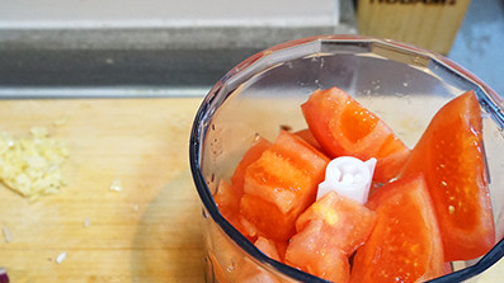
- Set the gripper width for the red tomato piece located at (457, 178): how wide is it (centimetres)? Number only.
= 3.2
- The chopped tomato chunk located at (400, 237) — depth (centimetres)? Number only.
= 37.7
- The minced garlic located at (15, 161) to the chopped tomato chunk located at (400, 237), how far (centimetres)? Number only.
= 19.5
